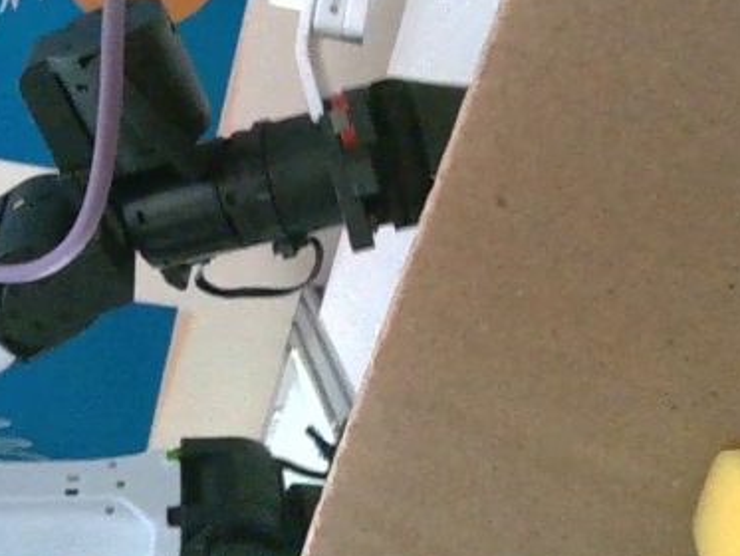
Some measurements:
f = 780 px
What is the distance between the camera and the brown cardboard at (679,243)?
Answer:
8.7 cm
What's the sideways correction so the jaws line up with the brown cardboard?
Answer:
4.1 cm to the right
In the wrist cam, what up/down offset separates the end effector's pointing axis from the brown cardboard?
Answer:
2.9 cm up
